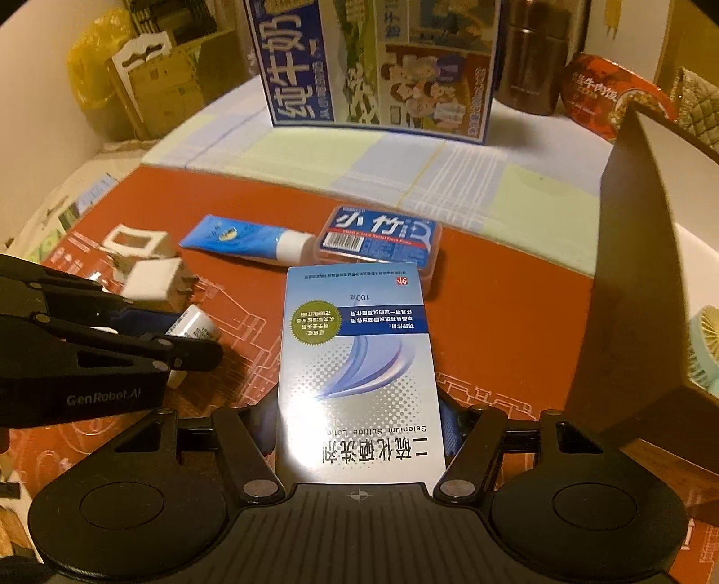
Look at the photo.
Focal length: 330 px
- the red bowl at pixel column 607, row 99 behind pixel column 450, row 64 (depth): 5.6 cm
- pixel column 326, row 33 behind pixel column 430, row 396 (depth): 16.2 cm
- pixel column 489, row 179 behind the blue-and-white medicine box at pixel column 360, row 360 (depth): 18.8 cm
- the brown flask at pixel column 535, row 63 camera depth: 33.6 cm
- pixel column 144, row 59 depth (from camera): 91.2 cm
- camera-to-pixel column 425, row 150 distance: 33.8 cm
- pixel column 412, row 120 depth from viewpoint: 34.2 cm
